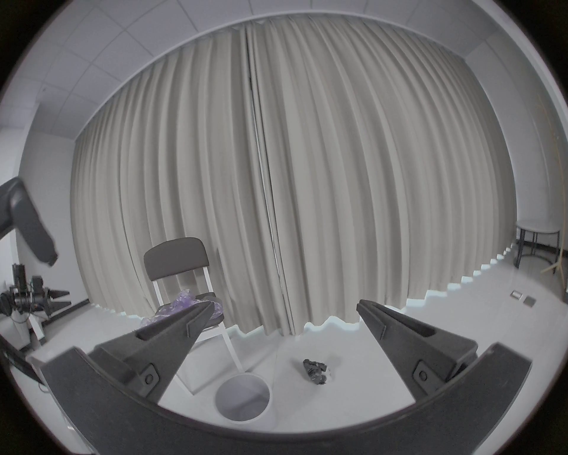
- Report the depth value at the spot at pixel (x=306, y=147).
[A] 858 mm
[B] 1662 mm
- A
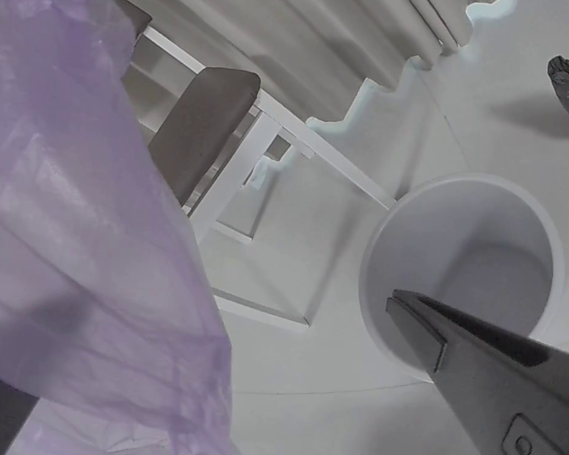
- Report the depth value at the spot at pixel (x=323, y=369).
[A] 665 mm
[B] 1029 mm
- A
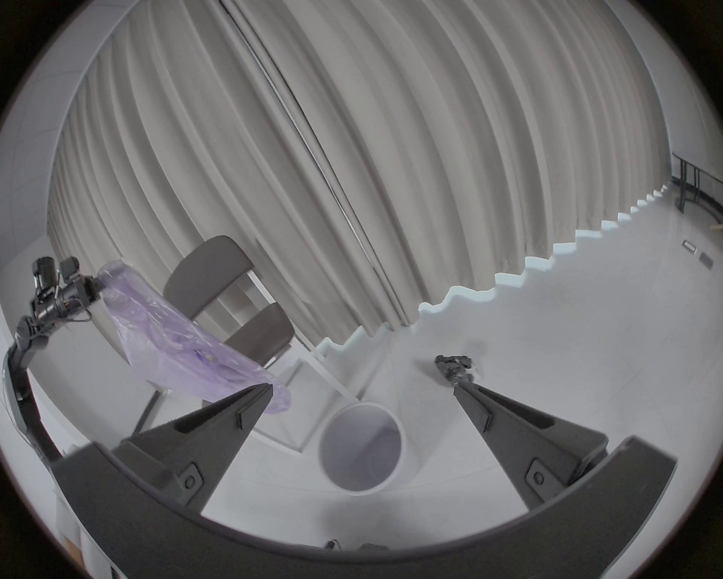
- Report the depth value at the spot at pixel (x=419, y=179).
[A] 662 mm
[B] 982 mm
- A
